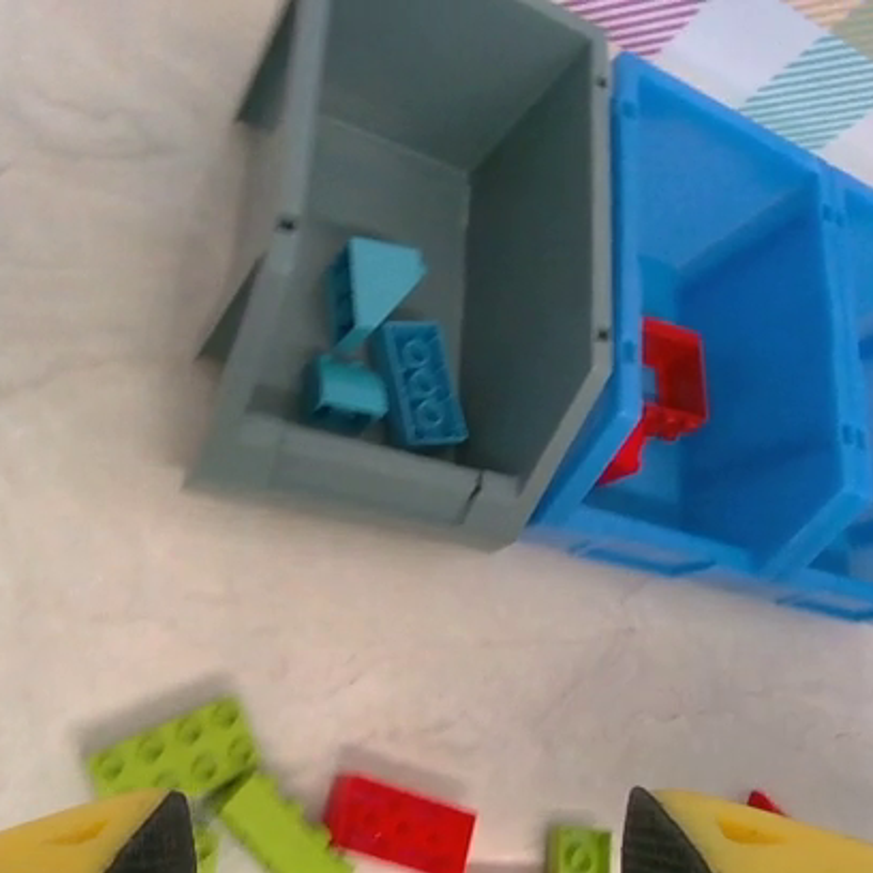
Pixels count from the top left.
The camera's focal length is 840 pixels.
Scanning the image right to left, which of the long green brick seen at <578, 850> or the blue brick seen at <407, 347> would the arm reach last? Format: JSON
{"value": "the blue brick"}

If you kept only the pixel columns with index above width / 2, would the long green brick seen at <578, 850> still be visible? Format: JSON
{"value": "yes"}

If the image were displayed upside down on a monitor, which of the long green brick seen at <578, 850> or the blue brick seen at <407, 347> would a viewer see further up the screen? Format: JSON
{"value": "the long green brick"}

